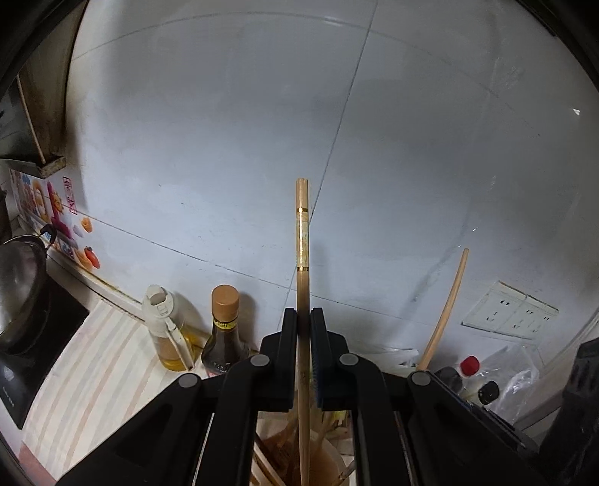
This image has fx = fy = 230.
The scene depth at pixel (177, 196) is 10 in.
Between pixel (315, 56) and pixel (259, 242), the one more in the foreground is pixel (315, 56).
The image puts pixel (334, 145) at a depth of 7 in.
The scene depth at pixel (384, 161) is 7 in.
Measured from the camera, the farther of pixel (390, 260) and pixel (197, 379) is pixel (390, 260).
Going straight from pixel (315, 56) to pixel (390, 260) covers 9 in.
Going straight from pixel (177, 196) to pixel (197, 379) covers 9 in.
Straight-line distance, pixel (334, 145) to pixel (259, 242): 5 in.
